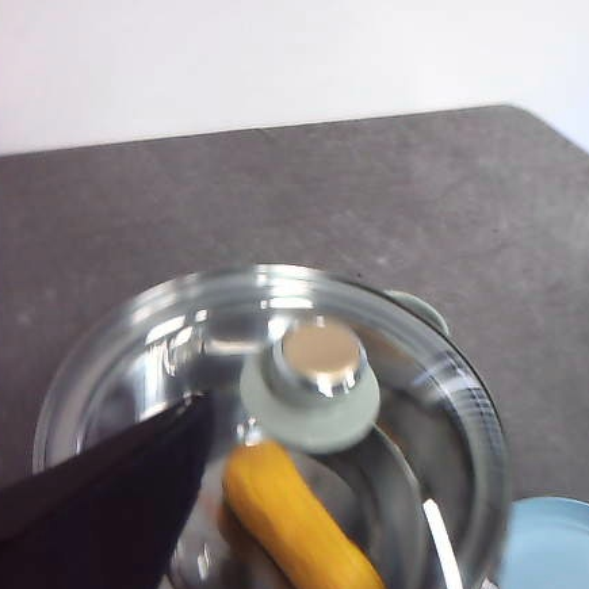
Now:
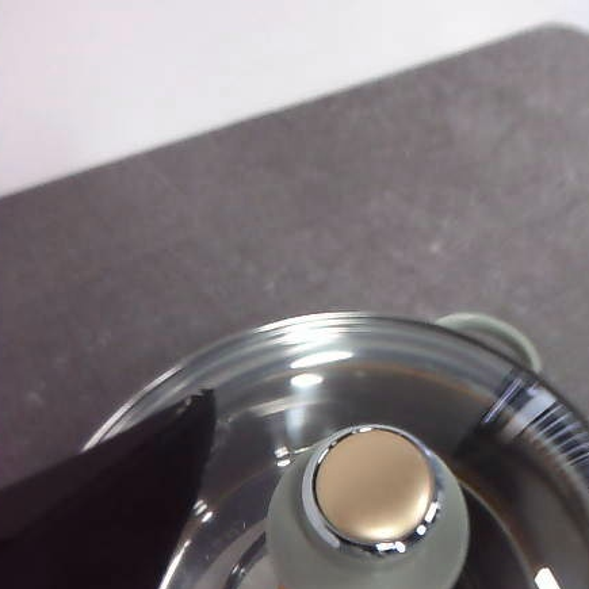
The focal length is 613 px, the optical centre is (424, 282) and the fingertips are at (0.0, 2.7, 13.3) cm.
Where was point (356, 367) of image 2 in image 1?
[314, 313]
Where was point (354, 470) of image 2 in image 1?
[309, 346]
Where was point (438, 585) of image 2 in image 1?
[349, 428]
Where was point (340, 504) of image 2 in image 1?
[298, 359]
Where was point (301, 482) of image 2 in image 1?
[272, 348]
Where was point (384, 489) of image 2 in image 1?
[328, 358]
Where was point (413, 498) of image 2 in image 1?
[345, 366]
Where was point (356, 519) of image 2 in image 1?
[308, 368]
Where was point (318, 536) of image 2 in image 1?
[281, 378]
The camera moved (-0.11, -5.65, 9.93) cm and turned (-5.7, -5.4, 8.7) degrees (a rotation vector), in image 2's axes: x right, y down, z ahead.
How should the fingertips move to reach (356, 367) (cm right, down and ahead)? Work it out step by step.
Match in image 1: (314, 313)
Lens distortion: small
Corrected for the turn = (314, 313) rotated by (5.7, 5.4, -8.7) degrees = (374, 264)
Shift in y = 264 − 367 = -103 px
Pixels from centre = 264 − 282 = -18 px
Depth = (focal length × move down − pixels from centre × move ahead) / shift = (613 × (-5.65) − (-18) × 9.93) / (-103) = (-3463.45 − (-178.74)) / (-103) = -3284.71 / (-103) = 31.9 cm
Right of the camera = (x − centre x) × depth / focal length = (356 − 424) × 31.9 / 613 = -3.5 cm
Down from the camera = (y − centre y) × depth / focal length = (367 − 282) × 31.9 / 613 = 4.4 cm
Offset = (right, down, depth) − fingertips = (-3.5, 4.4, 31.9) − (0.0, 2.7, 13.3) = (-3.5, 1.7, 18.6) cm
Between the fingers? no
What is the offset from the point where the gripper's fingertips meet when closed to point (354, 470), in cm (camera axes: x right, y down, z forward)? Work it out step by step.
Match in image 1: (309, 346)
Lens distortion: small
Corrected for the turn = (309, 346) rotated by (5.7, 5.4, -8.7) degrees = (374, 297)
Shift in y = 297 − 470 = -173 px
Pixels from centre = 297 − 282 = 15 px
Depth = (focal length × move down − pixels from centre × move ahead) / shift = (613 × (-5.65) − 15 × 9.93) / (-173) = (-3463.45 − 148.95) / (-173) = -3612.4 / (-173) = 20.9 cm
Right of the camera = (x − centre x) × depth / focal length = (354 − 424) × 20.9 / 613 = -2.4 cm
Down from the camera = (y − centre y) × depth / focal length = (470 − 282) × 20.9 / 613 = 6.4 cm
Offset = (right, down, depth) − fingertips = (-2.4, 6.4, 20.9) − (0.0, 2.7, 13.3) = (-2.4, 3.7, 7.6) cm
Between the fingers? no
